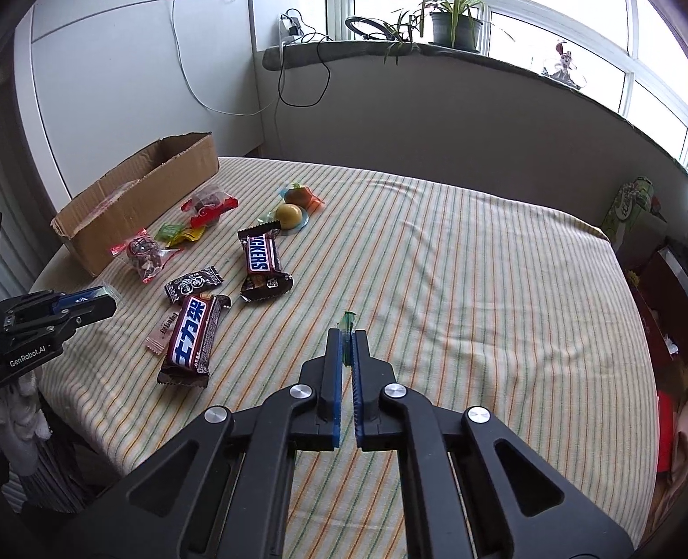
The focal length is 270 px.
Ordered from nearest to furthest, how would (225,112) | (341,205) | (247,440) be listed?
(247,440)
(341,205)
(225,112)

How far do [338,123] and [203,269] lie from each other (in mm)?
604

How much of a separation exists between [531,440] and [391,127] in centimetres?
69.9

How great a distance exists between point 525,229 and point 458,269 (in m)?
0.12

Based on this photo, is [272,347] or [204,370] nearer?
[204,370]

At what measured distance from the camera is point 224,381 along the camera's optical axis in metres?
0.15

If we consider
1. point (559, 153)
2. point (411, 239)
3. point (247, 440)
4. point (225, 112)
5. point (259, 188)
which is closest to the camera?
point (247, 440)

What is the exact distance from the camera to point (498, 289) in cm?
20.2

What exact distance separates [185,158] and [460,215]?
34.7 cm

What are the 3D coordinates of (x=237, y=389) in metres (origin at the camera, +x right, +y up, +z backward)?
(-0.067, -0.070, -0.152)

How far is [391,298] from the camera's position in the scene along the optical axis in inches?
7.92

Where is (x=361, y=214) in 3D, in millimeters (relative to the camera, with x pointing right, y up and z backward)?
(18, 67, -273)

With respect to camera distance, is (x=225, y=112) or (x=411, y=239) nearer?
(x=411, y=239)

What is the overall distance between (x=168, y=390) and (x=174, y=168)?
271mm

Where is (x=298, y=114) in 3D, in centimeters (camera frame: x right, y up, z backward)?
(-13.1, 47.1, -66.4)

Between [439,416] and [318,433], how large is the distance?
0.04 metres

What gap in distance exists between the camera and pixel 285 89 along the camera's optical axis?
2.030 ft

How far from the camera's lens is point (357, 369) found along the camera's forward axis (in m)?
0.09

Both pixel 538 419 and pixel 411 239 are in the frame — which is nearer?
pixel 538 419

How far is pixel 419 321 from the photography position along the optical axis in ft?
0.61

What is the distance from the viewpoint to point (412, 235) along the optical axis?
0.817ft

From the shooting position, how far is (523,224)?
0.26 meters

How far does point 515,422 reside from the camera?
5.02 inches
